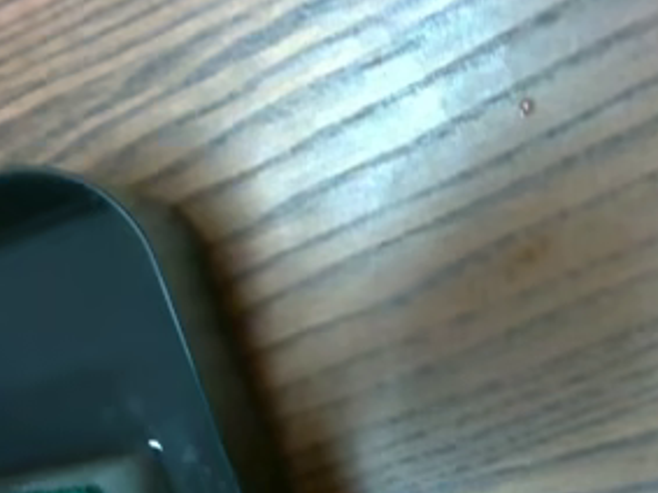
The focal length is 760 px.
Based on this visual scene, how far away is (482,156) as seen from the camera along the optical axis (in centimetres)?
16.8

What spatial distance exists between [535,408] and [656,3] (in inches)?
3.62

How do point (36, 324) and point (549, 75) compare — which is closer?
point (549, 75)

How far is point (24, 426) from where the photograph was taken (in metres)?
0.20

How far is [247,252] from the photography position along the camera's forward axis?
0.595 ft

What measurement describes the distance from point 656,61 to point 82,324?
0.15m

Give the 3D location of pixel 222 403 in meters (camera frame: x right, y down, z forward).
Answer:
(-0.021, 0.032, 0.151)

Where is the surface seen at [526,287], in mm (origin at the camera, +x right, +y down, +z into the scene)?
(45, 9, 169)

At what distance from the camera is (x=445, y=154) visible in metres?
0.17

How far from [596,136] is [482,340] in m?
0.05

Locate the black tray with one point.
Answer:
[196,398]

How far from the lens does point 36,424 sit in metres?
0.20

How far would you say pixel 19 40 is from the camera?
18.6cm

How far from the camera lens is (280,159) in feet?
0.58

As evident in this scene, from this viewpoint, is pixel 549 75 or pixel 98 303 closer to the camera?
pixel 549 75

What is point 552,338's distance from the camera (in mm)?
169
